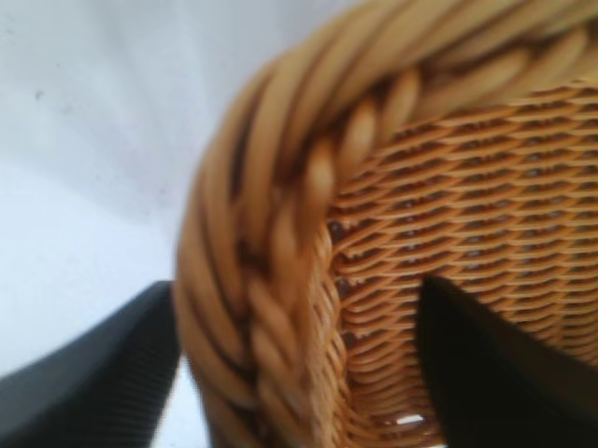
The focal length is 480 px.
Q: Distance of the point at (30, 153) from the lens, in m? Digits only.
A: 0.133
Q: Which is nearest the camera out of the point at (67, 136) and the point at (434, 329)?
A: point at (434, 329)
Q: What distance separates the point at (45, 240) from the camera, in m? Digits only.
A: 0.142
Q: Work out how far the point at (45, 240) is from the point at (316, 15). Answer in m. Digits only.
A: 0.102
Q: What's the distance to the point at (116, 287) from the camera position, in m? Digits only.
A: 0.153
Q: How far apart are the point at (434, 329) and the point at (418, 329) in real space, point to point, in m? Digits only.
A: 0.015
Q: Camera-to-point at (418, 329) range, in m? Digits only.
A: 0.125
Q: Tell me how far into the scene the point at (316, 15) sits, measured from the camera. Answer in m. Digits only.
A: 0.140
